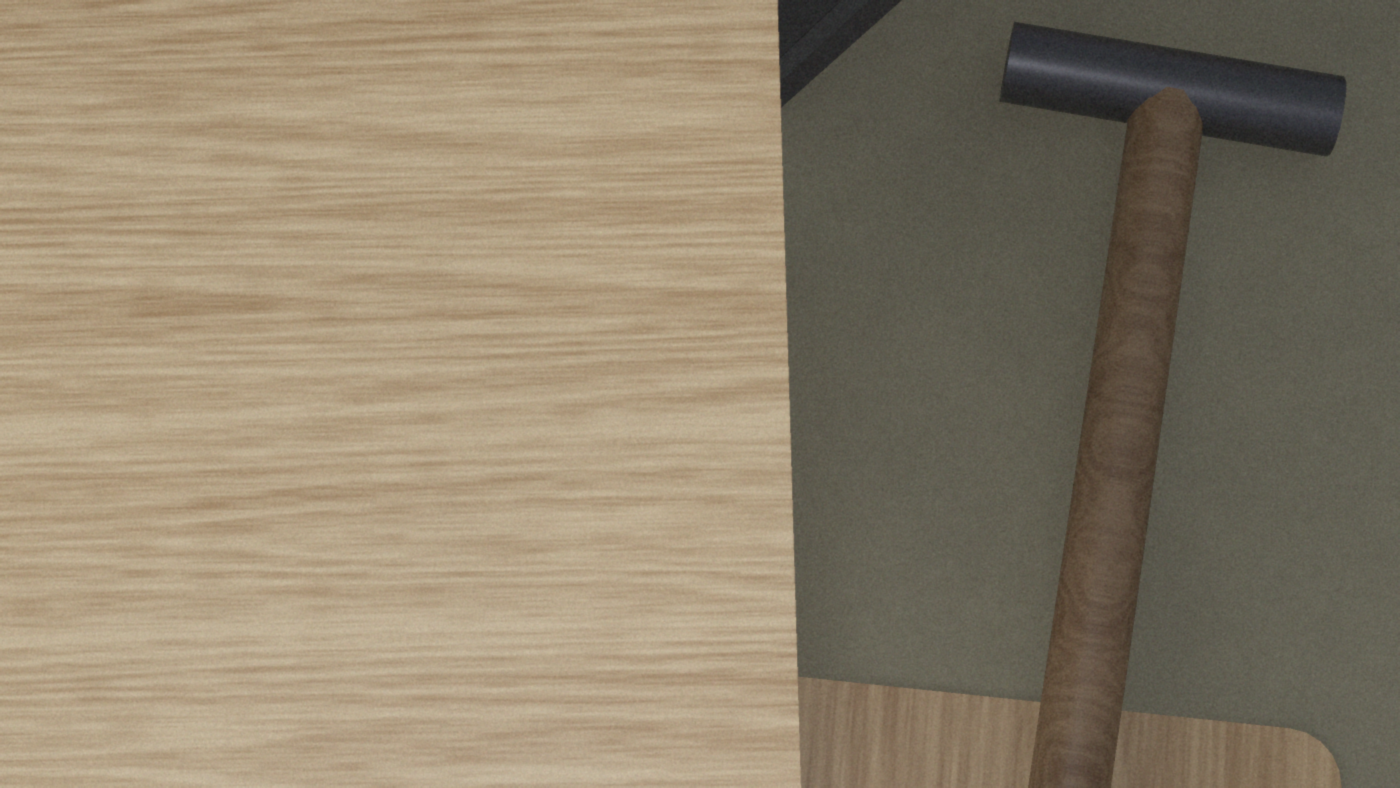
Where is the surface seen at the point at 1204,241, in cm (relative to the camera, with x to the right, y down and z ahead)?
(16.8, -5.1, 80.0)

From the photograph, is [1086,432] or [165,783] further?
[1086,432]

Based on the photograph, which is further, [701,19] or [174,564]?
[701,19]

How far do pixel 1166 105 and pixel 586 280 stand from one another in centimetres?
38.9

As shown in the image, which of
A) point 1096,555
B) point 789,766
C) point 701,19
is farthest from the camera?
point 1096,555

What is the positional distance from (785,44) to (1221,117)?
14.9 centimetres

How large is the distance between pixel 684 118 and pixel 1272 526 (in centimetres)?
38.1

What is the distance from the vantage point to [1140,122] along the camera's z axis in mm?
788

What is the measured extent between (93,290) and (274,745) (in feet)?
0.304

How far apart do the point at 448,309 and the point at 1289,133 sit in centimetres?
42.5

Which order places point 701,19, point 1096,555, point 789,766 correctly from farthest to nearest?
point 1096,555 > point 701,19 > point 789,766

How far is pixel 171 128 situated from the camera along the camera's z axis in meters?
0.455

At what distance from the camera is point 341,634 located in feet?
1.401

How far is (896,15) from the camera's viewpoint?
0.825m

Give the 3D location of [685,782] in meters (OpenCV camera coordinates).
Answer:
(-0.003, 0.068, 0.419)

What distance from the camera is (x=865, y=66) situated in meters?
0.820

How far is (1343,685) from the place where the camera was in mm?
758

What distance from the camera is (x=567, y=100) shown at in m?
0.455

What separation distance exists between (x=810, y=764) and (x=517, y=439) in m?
0.340

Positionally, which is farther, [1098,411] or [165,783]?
[1098,411]

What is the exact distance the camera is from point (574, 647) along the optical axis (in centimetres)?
42.6

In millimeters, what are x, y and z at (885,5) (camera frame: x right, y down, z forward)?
(54, -112, 695)

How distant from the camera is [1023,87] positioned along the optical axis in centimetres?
79.4
